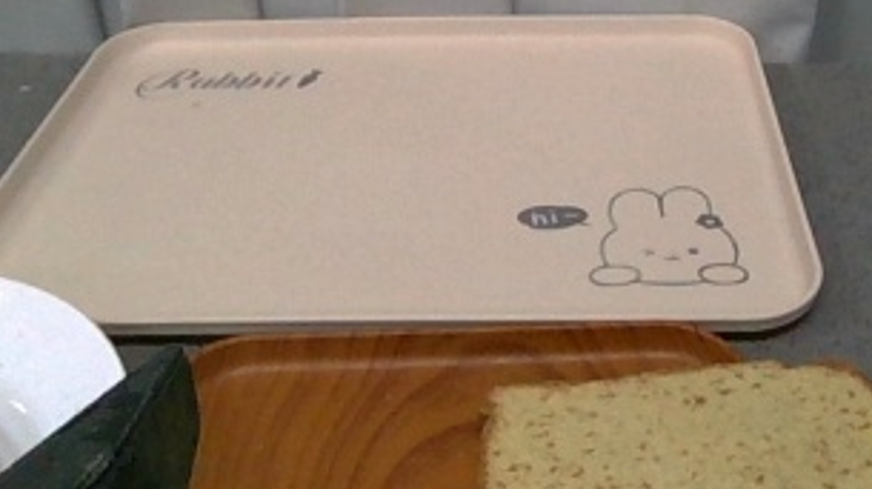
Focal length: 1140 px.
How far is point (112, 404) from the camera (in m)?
0.088
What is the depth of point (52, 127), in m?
0.586
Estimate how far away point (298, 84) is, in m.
0.639
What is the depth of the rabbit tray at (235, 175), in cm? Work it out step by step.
True span ≈ 38.0 cm
Opposite edges: (3, 180), (789, 172)
Span in the image = sqrt((789 - 3)^2 + (180 - 172)^2) = 786 px
Depth = focal length * true span / span in the image = 1140 * 38.0 / 786 = 55.1 cm
